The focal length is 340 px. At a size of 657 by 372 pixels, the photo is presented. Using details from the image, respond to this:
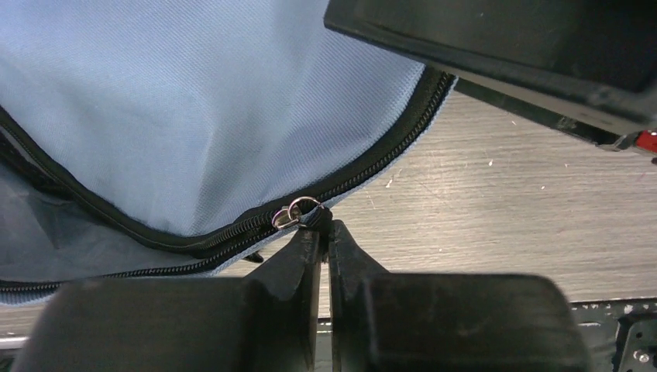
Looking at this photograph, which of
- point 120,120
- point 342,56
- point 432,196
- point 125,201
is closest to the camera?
point 342,56

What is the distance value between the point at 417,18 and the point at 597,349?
7.2cm

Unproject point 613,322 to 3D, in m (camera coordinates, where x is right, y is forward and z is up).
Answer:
(0.258, 0.300, -0.121)

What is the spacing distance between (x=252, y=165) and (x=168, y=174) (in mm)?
55

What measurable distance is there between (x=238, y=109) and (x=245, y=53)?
0.100 feet

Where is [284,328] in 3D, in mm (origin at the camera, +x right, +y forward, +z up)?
(-8, 61, -26)

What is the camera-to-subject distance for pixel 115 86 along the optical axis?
0.603 feet

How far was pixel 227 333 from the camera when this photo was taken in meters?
0.037

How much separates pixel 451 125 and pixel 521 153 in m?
0.061

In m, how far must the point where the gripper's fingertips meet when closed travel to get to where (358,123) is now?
0.054

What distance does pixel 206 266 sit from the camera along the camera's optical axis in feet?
0.600

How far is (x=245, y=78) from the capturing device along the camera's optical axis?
0.604 ft

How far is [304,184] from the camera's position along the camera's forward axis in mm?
167

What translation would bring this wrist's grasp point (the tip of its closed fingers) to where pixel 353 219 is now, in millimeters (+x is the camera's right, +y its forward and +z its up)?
(22, 108, -6)

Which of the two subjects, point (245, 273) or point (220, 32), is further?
point (245, 273)

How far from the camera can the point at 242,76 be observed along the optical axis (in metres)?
0.184

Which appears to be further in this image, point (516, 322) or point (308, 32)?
point (308, 32)

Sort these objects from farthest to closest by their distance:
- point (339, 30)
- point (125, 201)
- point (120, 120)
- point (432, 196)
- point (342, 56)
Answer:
point (432, 196) > point (125, 201) > point (120, 120) > point (342, 56) > point (339, 30)

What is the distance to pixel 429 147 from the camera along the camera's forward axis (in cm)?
24.6

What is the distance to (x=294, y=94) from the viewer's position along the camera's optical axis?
0.588ft

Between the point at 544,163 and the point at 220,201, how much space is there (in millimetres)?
238

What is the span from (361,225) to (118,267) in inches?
6.38

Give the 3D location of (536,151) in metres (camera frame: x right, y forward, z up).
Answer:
(0.158, 0.251, 0.028)

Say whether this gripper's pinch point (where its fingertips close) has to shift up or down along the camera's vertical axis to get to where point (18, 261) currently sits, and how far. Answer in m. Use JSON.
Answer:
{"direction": "down", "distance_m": 0.022}

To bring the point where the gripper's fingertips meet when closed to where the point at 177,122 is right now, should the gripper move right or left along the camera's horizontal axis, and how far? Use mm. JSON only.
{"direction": "left", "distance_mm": 84}

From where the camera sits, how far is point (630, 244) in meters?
0.279

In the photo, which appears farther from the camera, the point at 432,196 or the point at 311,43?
the point at 432,196
